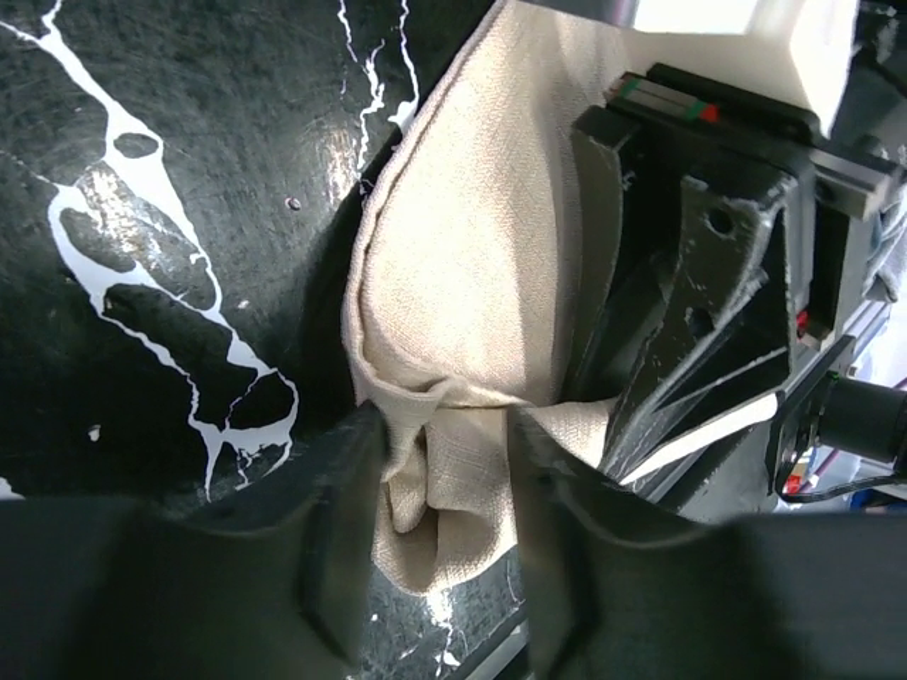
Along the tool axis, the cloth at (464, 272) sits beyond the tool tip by 1.7 in.
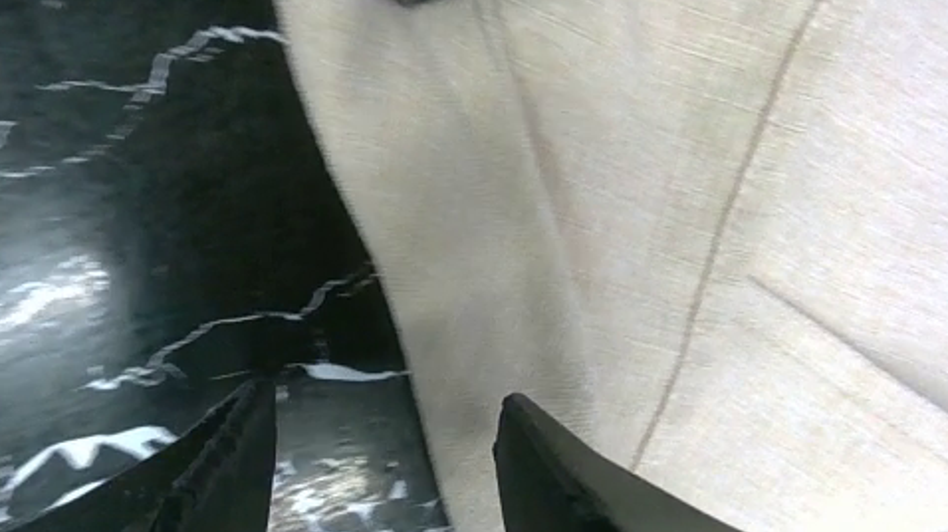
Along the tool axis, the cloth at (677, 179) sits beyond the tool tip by 2.1 in.
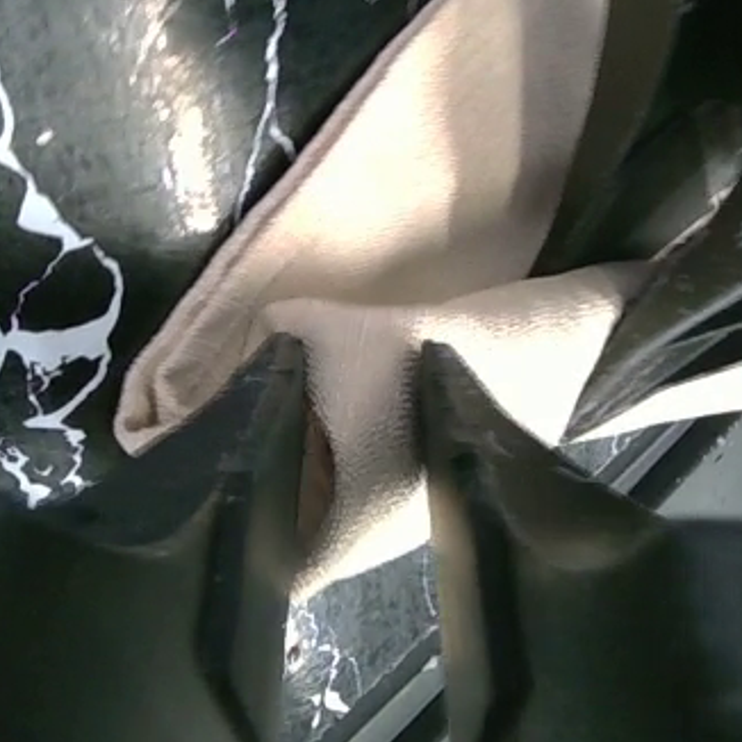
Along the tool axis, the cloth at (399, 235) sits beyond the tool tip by 1.6 in.
